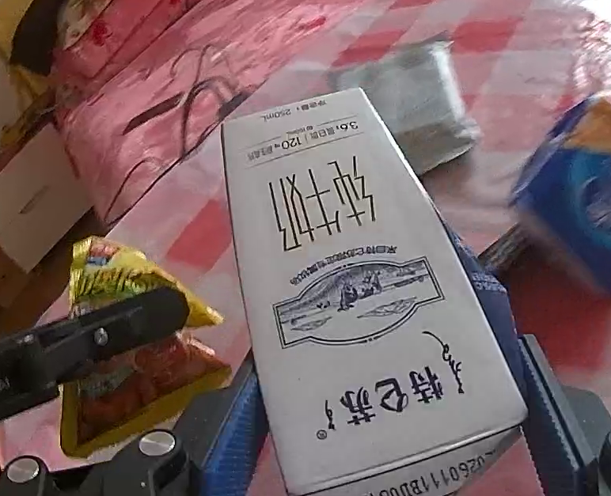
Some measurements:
Are the camera and point 122,452 separated by more than 13 cm? (yes/no)
Answer: no
What's the distance from my viewpoint to point 127,137? Give it in centimeters.
Answer: 90.8 cm
Depth to point 341,445, please. Give it in centimeters.
Answer: 9.2 cm
Which object, point 313,74 or point 73,202, has more distance to the camera?
Answer: point 73,202
Range to point 438,3? Give it in centimeters.
Answer: 41.8 cm
How far away from the viewer does point 517,303 sit? Give it in centimeters.
Answer: 17.8 cm
